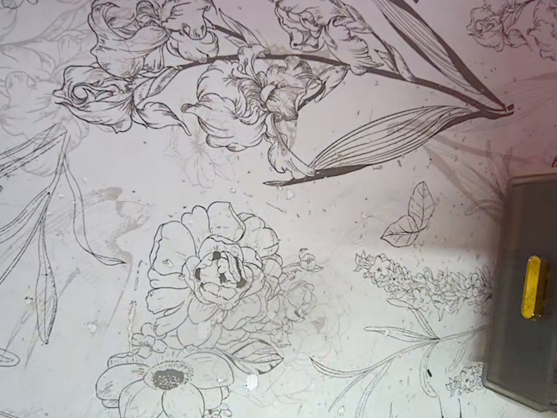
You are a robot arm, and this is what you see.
Taking depth into account, the spot at (106, 331) and the spot at (301, 43) are 25.6 centimetres apart.
The vector from the spot at (260, 54) to the spot at (236, 189) has a length of 10.1 centimetres.
Depth comparison of the spot at (301, 43) and the spot at (11, 72): the farther is the spot at (301, 43).
The depth of the spot at (106, 331) is 30.3 centimetres.
From where the picture was taken, the spot at (236, 189) is about 34.0 centimetres away.
From where the picture was taken, the spot at (153, 278) is about 31.5 centimetres away.
